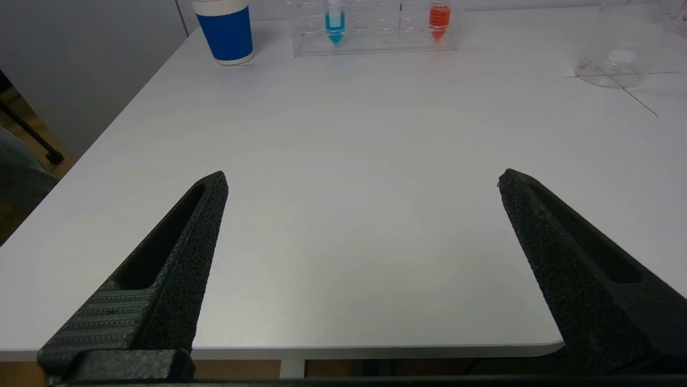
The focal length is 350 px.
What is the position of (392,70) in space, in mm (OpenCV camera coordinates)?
(70, -160, 459)

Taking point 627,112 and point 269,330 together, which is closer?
point 269,330

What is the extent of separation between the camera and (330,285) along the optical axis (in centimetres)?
23.8

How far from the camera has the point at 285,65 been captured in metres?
0.487

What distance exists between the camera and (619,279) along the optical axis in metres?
0.078

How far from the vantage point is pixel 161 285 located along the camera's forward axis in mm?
74

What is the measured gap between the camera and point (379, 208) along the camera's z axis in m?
0.286

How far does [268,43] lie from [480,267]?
1.547 ft

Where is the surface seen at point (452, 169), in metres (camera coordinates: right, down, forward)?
(0.102, -0.019, 0.315)

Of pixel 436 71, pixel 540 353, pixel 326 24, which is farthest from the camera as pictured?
pixel 326 24

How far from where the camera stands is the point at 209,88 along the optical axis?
449 millimetres

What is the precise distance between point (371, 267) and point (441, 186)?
0.103 metres

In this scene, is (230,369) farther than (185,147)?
No

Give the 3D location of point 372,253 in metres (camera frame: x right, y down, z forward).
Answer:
(0.024, 0.046, 0.255)

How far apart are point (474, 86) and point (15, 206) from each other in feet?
4.178

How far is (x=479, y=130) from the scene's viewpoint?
355 mm

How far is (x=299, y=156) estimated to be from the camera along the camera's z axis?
0.340m

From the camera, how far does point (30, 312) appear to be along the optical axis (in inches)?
9.35

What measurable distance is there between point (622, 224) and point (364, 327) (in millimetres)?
214

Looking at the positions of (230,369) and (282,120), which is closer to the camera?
(230,369)

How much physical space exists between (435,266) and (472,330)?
0.158 ft

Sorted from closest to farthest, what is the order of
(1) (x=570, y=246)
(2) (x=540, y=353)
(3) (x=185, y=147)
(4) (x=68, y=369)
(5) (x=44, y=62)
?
(4) (x=68, y=369)
(1) (x=570, y=246)
(2) (x=540, y=353)
(3) (x=185, y=147)
(5) (x=44, y=62)

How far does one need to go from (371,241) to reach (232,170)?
154mm
